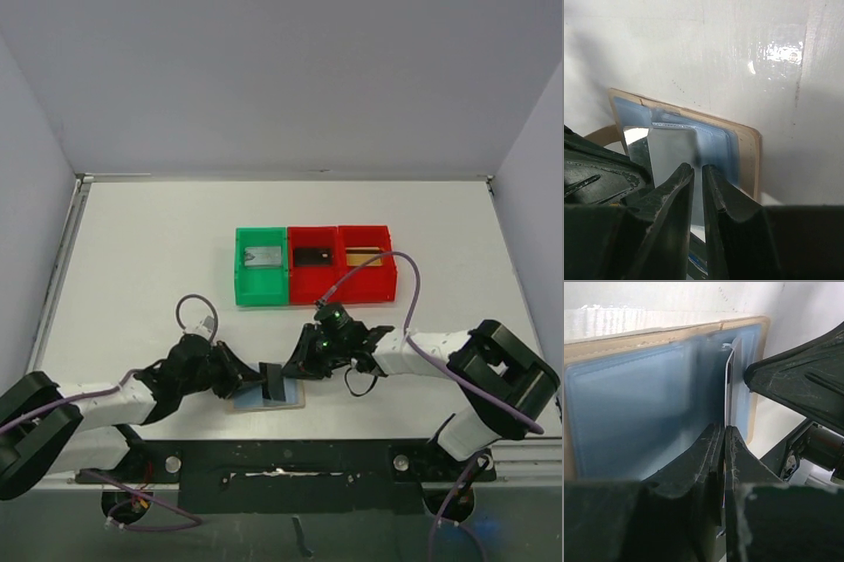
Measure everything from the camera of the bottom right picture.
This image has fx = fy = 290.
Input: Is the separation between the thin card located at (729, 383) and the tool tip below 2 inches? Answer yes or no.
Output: yes
